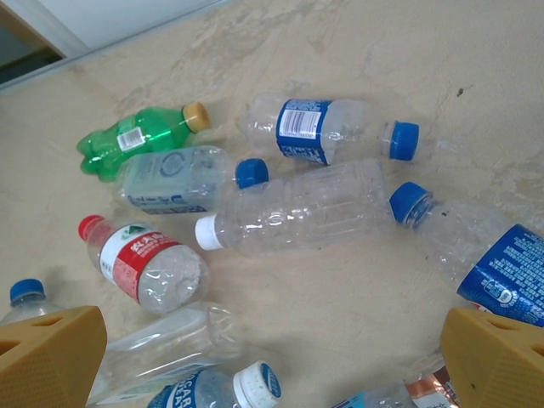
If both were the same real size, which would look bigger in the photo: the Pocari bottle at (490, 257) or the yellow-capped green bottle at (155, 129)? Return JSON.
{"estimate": "the Pocari bottle"}
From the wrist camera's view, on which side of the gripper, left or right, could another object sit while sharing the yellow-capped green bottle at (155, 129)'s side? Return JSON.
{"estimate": "left"}
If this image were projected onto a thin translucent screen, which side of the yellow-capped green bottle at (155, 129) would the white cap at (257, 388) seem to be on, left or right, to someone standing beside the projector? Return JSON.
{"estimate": "right"}
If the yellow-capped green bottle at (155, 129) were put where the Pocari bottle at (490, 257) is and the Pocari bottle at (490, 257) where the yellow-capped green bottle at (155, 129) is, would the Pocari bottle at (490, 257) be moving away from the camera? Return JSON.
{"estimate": "yes"}
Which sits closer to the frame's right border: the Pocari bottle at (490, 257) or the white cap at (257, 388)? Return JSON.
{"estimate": "the Pocari bottle"}
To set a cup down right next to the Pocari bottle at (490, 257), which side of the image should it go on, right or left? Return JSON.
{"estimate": "right"}
